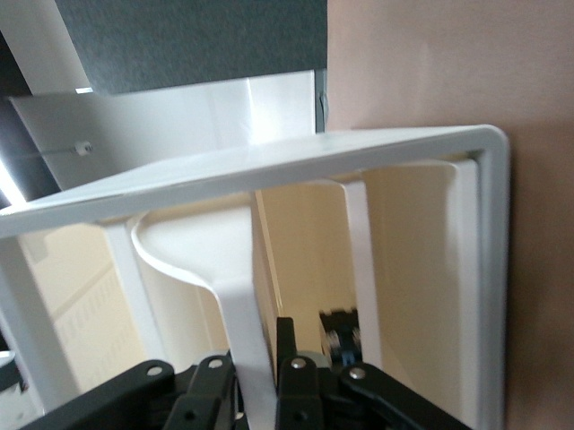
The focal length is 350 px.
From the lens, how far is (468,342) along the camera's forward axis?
9.20 inches

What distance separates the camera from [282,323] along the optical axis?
15.4 centimetres

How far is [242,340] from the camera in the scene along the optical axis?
11.9cm

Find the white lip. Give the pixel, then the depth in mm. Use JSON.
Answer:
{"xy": [242, 332], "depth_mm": 119}

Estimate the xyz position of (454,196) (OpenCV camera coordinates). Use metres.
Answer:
(0.101, -0.014, 0.212)

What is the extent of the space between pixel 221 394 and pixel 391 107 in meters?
0.33

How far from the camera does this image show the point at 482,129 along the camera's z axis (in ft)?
0.61

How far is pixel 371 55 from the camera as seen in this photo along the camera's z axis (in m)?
0.39

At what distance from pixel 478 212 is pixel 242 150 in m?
0.22

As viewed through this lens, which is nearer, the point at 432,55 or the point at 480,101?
the point at 480,101

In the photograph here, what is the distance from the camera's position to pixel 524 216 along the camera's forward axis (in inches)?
7.74

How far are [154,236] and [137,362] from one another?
184 mm

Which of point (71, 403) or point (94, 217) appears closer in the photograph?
point (71, 403)

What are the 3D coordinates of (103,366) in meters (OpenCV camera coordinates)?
(-0.135, 0.107, 0.249)

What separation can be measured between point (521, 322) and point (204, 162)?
0.26 m

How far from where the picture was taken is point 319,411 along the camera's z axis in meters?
0.09

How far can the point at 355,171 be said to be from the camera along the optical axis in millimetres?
181

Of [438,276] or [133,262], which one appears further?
[438,276]
